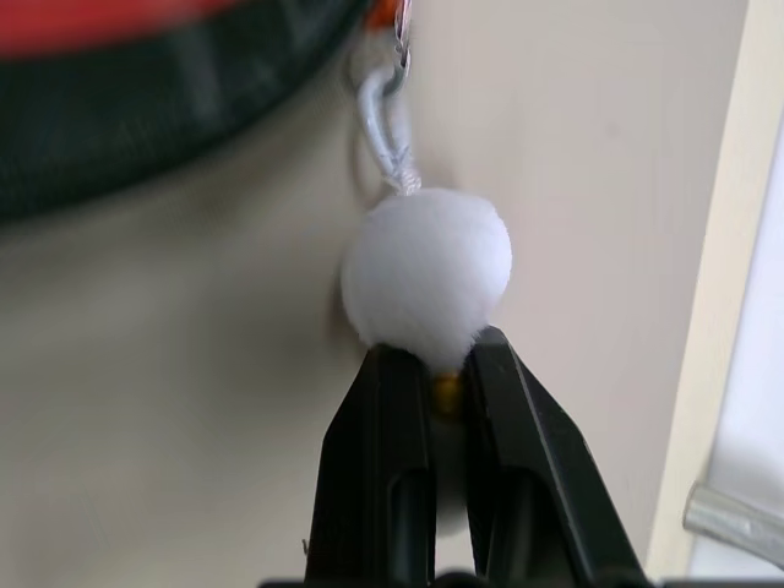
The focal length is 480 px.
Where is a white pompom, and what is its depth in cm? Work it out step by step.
Location: (429, 260)
Opposite edges: (355, 242), (497, 302)
Size in pixels = sqrt((497 - 355)**2 + (302 - 242)**2) = 154 px
Actual size ~ 2.7 cm
Depth = focal length * actual size / size in pixels = 480 * 2.7 / 154 = 8.4 cm
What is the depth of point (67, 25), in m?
0.072
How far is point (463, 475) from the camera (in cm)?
7.5
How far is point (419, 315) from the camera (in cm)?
7.6
